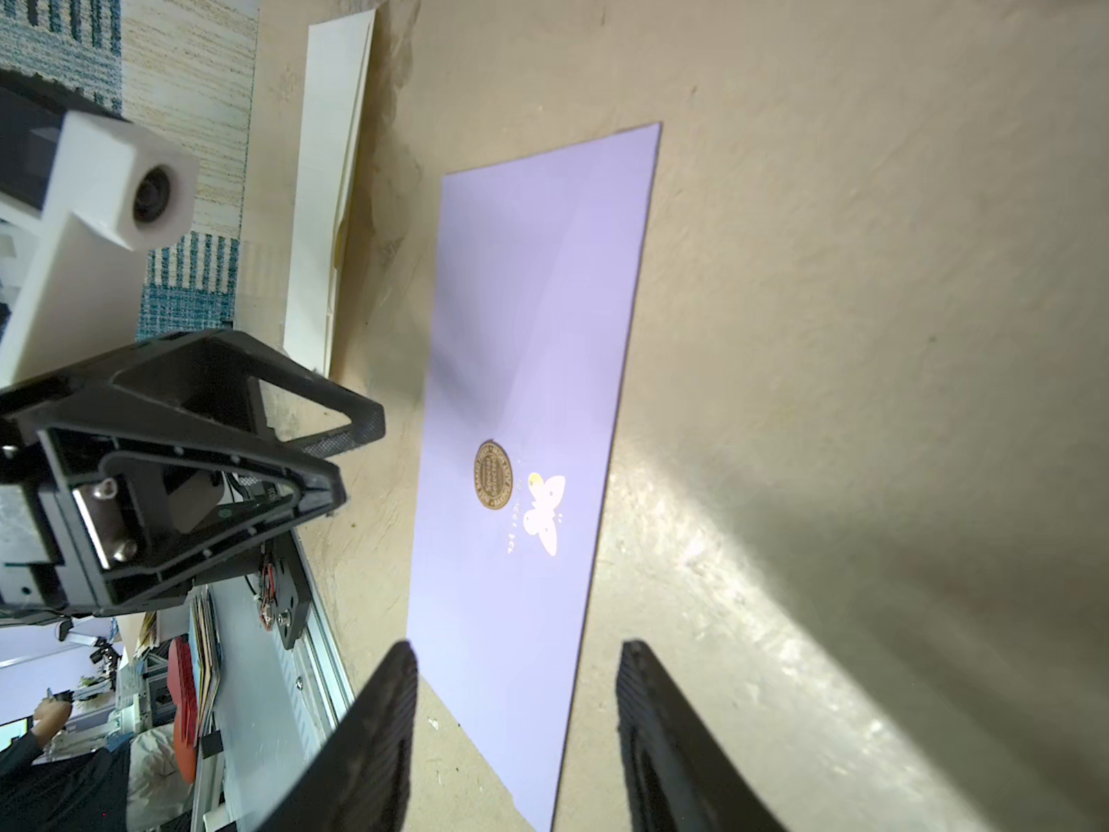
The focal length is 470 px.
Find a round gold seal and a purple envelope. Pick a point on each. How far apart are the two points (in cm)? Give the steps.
Round gold seal: pixel (493, 475), depth: about 18.5 cm
Purple envelope: pixel (544, 218), depth: about 16.0 cm
Gap across the image: about 8.7 cm
Depth gap = 18.5 - 16.0 = 2.5 cm
Straight-line distance = sqrt(gap across the image^2 + depth gap^2) = sqrt(8.7^2 + 2.5^2) = 9.1 cm
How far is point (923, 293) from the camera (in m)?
0.086
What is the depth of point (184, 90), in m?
0.484
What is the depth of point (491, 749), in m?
0.192
